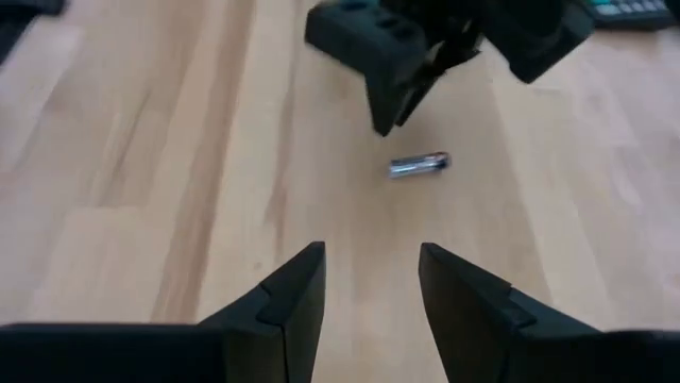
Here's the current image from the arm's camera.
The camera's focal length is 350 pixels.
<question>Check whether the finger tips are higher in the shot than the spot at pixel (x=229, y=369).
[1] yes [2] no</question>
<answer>[1] yes</answer>
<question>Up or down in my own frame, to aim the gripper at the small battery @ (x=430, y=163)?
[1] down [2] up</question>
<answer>[1] down</answer>
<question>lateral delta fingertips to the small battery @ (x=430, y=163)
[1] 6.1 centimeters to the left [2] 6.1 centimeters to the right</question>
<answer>[2] 6.1 centimeters to the right</answer>
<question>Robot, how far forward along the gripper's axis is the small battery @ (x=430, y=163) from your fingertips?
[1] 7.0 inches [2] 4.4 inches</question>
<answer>[1] 7.0 inches</answer>
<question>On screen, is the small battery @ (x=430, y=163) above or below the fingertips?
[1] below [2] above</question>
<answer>[2] above</answer>
